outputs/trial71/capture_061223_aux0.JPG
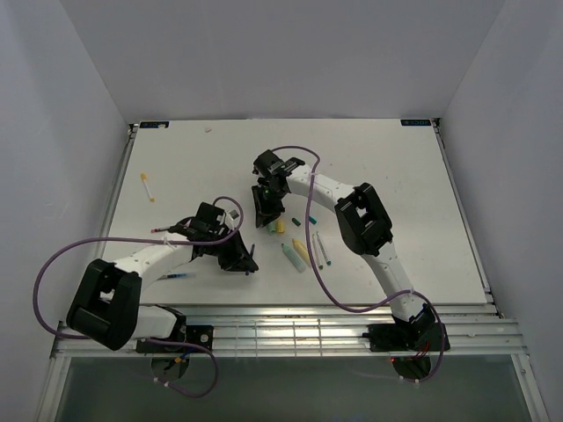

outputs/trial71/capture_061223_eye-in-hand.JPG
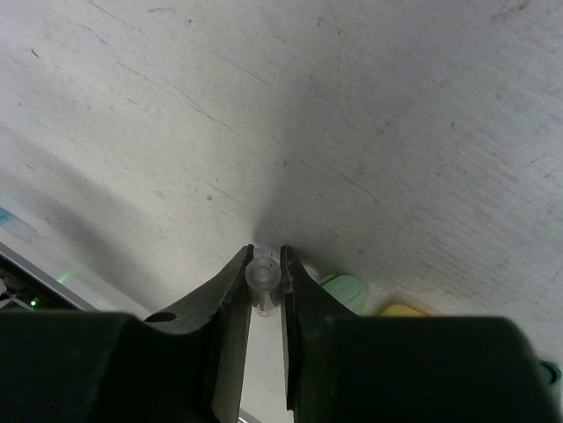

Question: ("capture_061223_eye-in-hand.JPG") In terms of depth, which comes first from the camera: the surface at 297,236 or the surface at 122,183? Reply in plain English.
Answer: The surface at 297,236 is closest.

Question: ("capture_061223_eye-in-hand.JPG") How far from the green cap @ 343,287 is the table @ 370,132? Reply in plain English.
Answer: About 6.9 centimeters, straight-line.

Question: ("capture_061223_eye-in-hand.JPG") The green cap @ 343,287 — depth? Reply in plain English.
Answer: Estimated at 14.2 centimeters.

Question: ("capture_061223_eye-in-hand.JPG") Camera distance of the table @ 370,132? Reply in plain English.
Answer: Roughly 9.9 centimeters.

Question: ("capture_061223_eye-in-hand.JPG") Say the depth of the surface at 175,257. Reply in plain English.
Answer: Roughly 19.8 centimeters from the viewpoint.

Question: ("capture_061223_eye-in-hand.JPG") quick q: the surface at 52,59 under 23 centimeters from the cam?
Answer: yep

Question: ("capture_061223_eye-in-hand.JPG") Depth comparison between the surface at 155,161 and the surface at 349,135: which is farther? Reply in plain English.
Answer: It's the surface at 155,161.

